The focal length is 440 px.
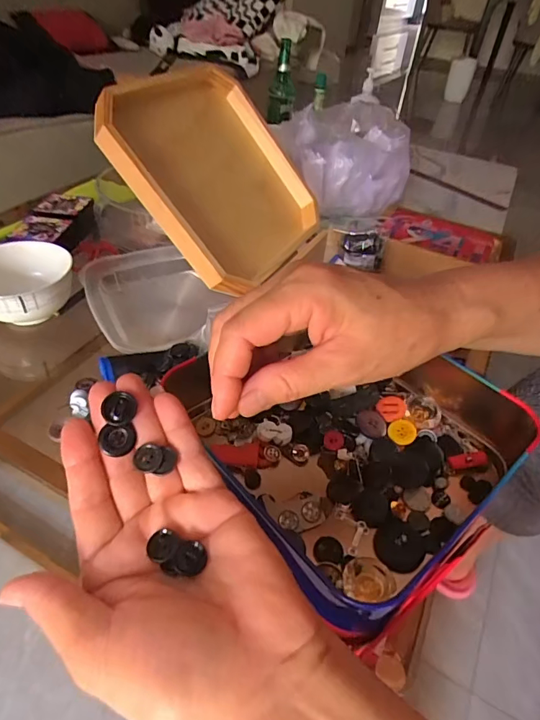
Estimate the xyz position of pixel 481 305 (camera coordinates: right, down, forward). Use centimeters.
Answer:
(11.3, -2.9, 23.5)

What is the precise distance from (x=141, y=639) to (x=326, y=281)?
161 millimetres

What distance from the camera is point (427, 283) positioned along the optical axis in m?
0.238

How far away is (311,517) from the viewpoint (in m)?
0.276

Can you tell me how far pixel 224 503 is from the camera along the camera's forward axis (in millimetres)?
210

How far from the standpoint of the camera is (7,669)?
621mm

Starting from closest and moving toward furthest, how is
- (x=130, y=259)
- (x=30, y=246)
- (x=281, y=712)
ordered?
1. (x=281, y=712)
2. (x=30, y=246)
3. (x=130, y=259)

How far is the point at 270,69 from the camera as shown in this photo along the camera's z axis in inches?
69.70

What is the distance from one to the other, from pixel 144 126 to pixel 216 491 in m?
0.431

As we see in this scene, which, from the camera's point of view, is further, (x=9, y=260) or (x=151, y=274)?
(x=151, y=274)

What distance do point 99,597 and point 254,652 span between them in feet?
0.235

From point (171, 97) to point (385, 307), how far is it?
42.0 cm

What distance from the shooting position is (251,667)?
0.508 ft

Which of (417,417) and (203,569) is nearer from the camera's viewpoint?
(203,569)

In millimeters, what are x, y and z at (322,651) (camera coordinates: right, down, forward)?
(20, 109, 165)

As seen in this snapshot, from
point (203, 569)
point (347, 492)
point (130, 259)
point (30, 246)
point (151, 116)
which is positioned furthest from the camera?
point (130, 259)

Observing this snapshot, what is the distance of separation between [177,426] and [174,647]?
0.319 feet

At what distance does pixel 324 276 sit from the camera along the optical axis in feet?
0.673

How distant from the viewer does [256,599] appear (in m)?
0.171

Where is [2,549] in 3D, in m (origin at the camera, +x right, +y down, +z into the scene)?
(-0.446, 0.315, 0.736)

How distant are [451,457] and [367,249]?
0.357 metres

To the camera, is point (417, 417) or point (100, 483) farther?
point (417, 417)

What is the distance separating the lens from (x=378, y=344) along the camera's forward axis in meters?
0.213
